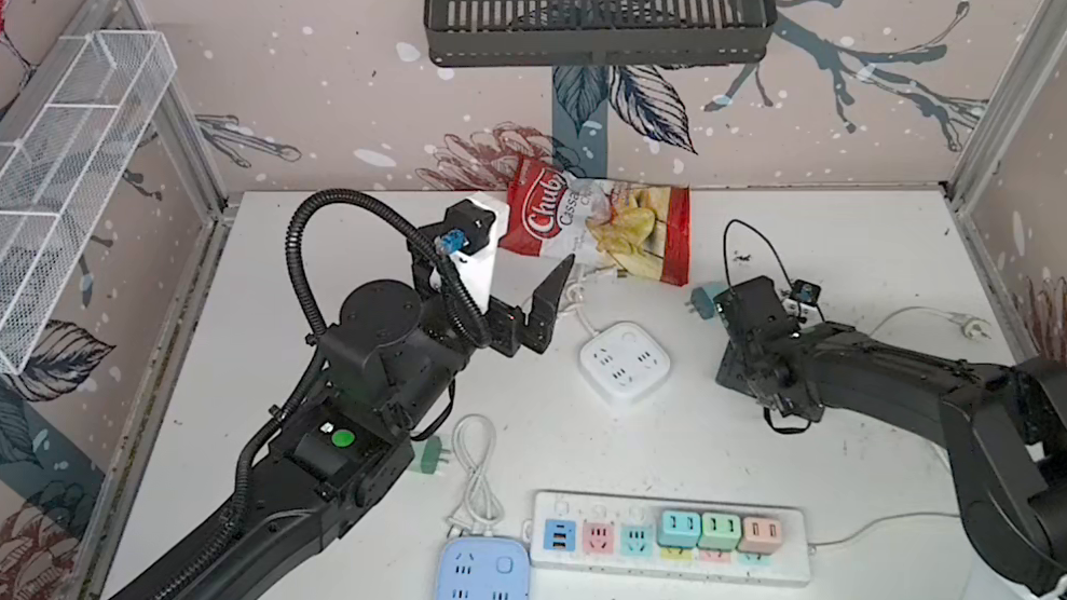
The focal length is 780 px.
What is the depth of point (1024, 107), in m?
1.114
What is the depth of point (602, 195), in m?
1.183
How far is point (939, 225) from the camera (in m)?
1.194
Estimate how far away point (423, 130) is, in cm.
119.3
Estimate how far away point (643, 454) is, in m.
0.959
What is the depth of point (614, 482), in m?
0.933
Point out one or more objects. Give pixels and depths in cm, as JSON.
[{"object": "green charger plug", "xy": [720, 532], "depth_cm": 82.0}, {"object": "pink charger plug", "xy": [762, 534], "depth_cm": 81.8}, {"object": "blue strip coiled cable", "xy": [482, 505], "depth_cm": 90.3}]
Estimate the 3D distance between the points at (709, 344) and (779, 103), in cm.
38.7
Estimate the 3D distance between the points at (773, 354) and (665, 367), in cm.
27.6
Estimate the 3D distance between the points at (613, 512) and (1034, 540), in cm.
46.1
